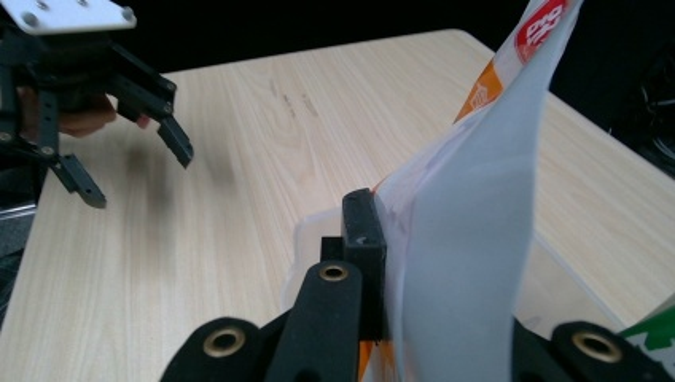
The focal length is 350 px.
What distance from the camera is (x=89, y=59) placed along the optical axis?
0.816ft

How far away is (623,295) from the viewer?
10.40 inches

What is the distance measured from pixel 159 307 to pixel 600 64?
134.9 cm

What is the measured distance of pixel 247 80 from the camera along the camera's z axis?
1.520ft

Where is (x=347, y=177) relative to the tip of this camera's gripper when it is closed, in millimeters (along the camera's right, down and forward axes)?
(3, -23, 231)

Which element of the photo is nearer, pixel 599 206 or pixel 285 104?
pixel 599 206

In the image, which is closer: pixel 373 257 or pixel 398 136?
pixel 373 257

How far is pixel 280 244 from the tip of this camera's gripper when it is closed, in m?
0.19

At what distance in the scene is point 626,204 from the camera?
322 millimetres

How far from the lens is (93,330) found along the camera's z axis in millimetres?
247

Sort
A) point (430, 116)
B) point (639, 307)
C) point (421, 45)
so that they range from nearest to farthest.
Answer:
1. point (639, 307)
2. point (430, 116)
3. point (421, 45)

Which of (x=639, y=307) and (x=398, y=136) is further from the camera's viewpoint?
(x=398, y=136)

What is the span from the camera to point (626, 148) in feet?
1.23

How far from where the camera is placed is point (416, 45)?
52.8 centimetres

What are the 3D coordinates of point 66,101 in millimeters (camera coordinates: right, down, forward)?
(-197, -66, 250)

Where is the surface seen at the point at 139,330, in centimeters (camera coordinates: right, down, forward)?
(-14.2, 10.0, 24.7)

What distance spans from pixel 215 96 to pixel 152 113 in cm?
17.2

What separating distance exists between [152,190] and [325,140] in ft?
0.60

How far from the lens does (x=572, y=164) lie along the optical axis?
357 millimetres

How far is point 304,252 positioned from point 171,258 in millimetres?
111

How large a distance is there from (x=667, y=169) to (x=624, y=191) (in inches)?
53.07

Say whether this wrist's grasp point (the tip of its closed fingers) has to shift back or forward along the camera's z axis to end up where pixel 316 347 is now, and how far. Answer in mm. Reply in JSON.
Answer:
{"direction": "back", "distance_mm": 59}

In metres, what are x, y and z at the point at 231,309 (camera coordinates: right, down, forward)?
(-0.078, 0.088, 0.257)

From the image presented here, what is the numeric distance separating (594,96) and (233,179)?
124.4 cm

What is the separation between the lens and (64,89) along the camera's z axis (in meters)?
0.24

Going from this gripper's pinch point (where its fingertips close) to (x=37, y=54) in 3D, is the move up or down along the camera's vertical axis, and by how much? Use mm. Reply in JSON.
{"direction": "up", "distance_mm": 98}

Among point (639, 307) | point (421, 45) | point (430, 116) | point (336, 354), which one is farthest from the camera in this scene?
point (421, 45)
